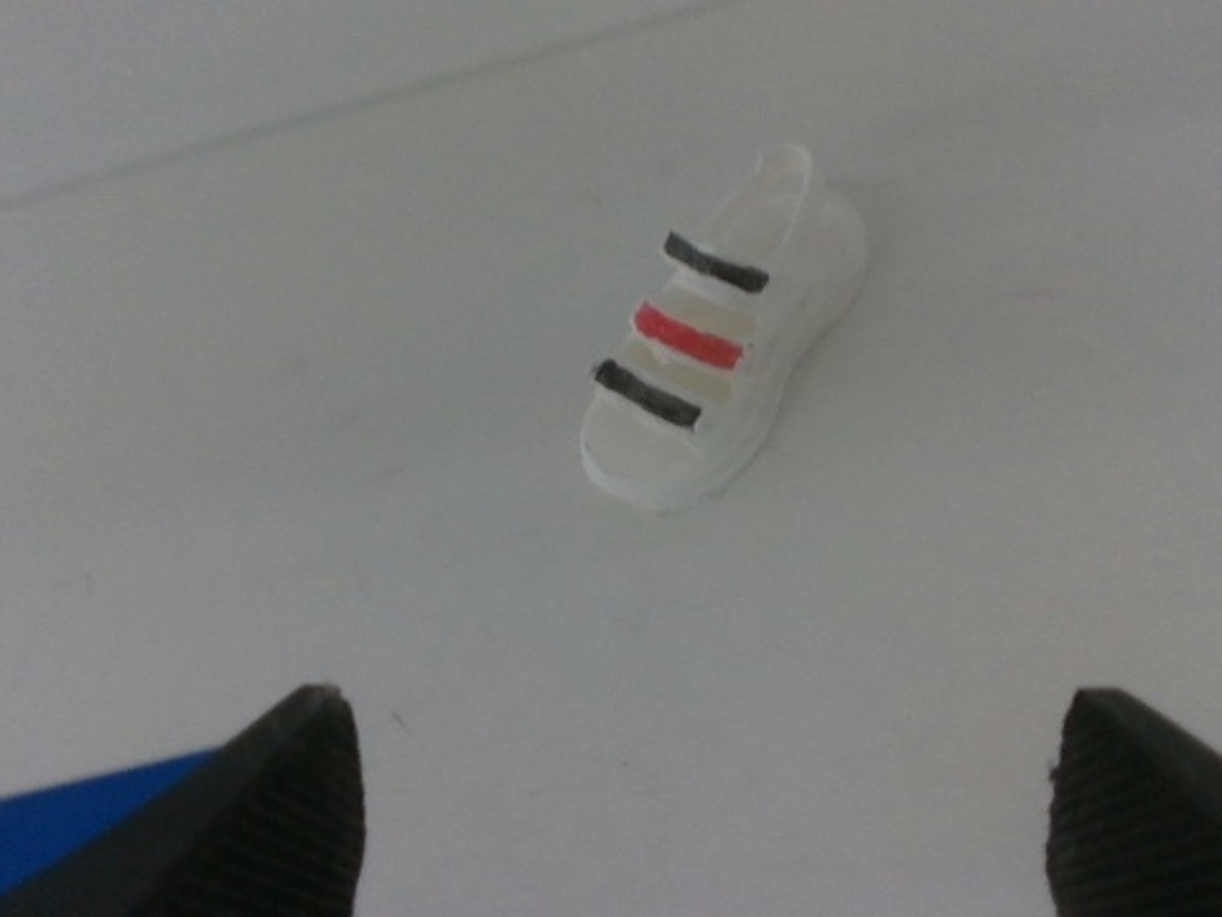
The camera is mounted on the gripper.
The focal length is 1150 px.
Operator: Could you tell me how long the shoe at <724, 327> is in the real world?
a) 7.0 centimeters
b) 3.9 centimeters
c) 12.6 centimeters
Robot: c)
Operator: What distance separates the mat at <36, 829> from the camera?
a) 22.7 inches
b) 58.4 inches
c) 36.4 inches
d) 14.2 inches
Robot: d)
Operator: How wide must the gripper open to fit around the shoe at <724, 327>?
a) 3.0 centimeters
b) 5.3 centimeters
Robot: b)
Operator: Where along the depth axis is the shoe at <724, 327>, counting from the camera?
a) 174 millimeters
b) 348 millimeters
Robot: b)
